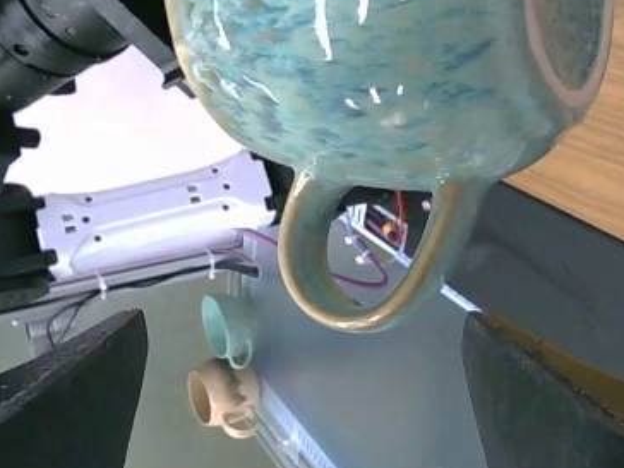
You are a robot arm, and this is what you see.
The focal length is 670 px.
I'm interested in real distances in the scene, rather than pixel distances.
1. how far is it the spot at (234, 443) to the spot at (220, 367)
~152 mm
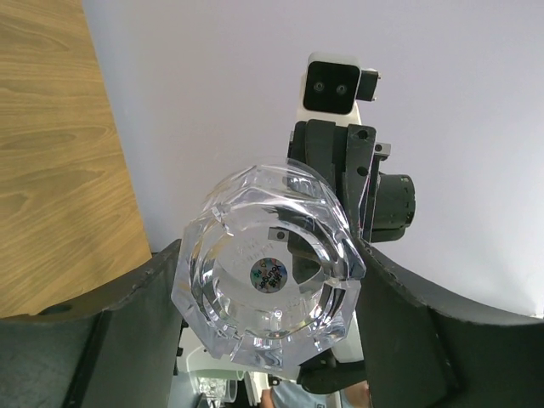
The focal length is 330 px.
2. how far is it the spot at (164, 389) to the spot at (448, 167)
~743 mm
